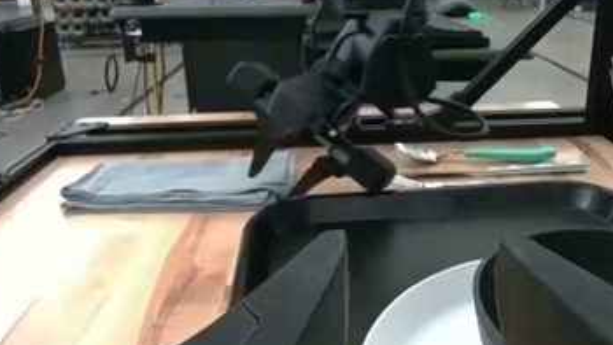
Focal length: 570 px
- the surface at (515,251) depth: 9.3 cm
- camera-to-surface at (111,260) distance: 52.7 cm
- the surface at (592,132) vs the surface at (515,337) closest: the surface at (515,337)
